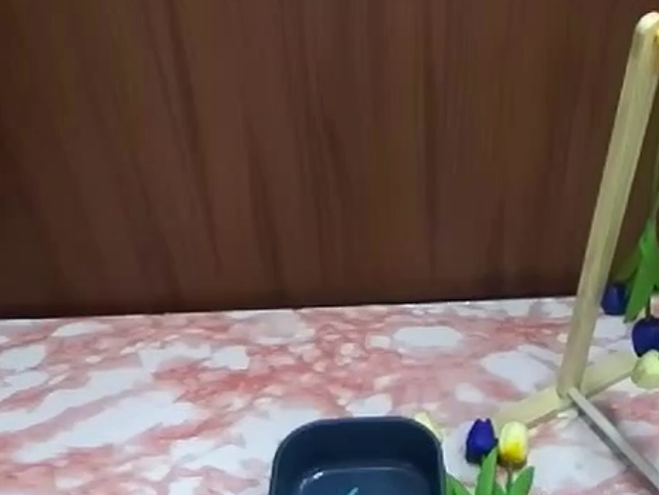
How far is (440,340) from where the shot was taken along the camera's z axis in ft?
3.018

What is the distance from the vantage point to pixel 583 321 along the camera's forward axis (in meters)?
0.735

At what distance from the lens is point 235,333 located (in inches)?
37.91

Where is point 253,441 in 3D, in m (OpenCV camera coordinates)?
(-0.080, 0.211, 0.827)

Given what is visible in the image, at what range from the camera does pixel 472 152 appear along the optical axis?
2.860 feet

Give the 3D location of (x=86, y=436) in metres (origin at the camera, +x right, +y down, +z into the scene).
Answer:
(-0.258, 0.206, 0.858)

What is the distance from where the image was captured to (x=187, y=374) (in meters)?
0.914

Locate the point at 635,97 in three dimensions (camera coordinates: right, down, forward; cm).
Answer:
(24.0, -11.8, 56.3)

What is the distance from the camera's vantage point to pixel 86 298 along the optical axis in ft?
3.327

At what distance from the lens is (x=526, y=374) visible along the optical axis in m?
0.861

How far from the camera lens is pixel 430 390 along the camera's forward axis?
2.822 ft

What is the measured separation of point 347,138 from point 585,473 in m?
0.455

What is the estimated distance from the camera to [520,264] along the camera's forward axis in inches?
38.34
